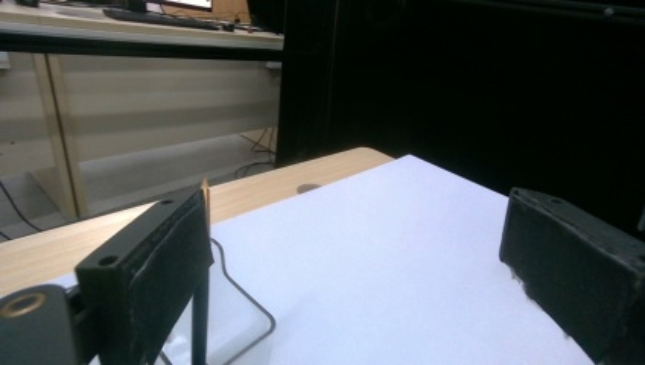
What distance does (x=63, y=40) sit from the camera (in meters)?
0.740

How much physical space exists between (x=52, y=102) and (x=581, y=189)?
1721mm

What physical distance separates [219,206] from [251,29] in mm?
1545

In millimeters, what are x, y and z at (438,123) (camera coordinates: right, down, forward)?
(449, -221, 1256)

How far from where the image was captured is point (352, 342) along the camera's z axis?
0.825 ft

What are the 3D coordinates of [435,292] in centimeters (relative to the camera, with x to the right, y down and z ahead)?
(11.0, 10.7, 31.6)

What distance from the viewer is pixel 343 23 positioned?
1.325 meters

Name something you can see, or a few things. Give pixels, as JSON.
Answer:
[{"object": "stick", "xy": [201, 303]}]

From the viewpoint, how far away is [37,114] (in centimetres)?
106.9

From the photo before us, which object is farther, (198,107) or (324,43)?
(198,107)

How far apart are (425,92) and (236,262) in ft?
3.782

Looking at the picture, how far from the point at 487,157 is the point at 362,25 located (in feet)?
2.462

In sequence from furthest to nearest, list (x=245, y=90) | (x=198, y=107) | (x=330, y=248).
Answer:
1. (x=245, y=90)
2. (x=198, y=107)
3. (x=330, y=248)

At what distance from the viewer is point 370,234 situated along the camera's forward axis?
38.5cm

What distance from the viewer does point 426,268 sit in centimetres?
34.8

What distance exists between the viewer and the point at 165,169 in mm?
1671

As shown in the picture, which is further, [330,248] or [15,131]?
[15,131]

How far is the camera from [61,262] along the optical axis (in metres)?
0.284
